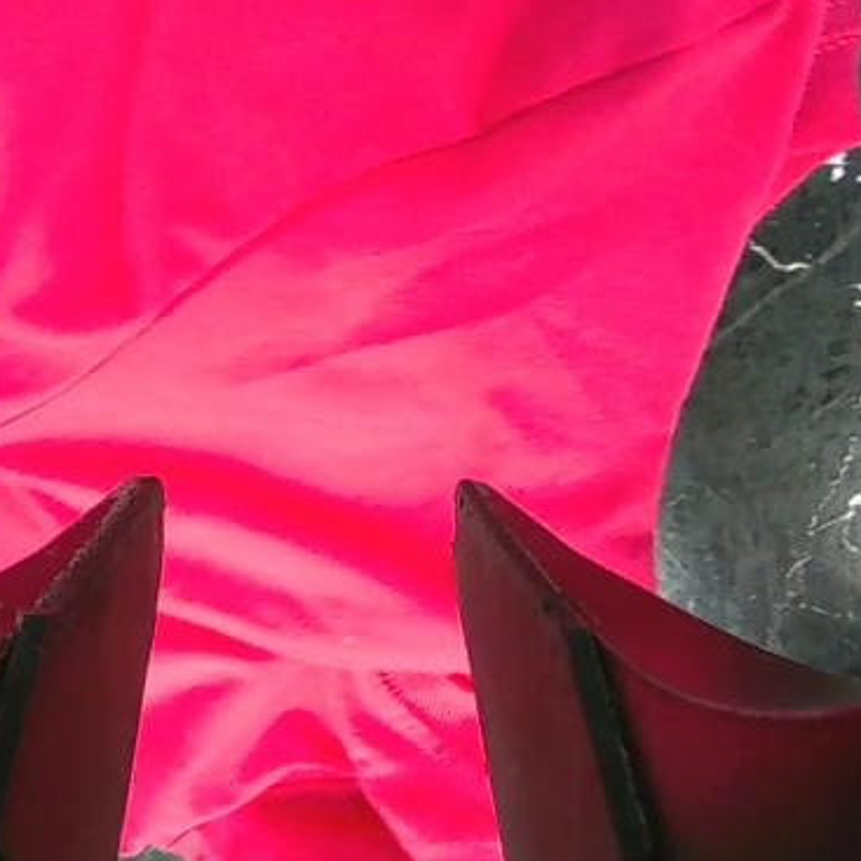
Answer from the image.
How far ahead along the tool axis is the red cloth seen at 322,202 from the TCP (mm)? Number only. 60
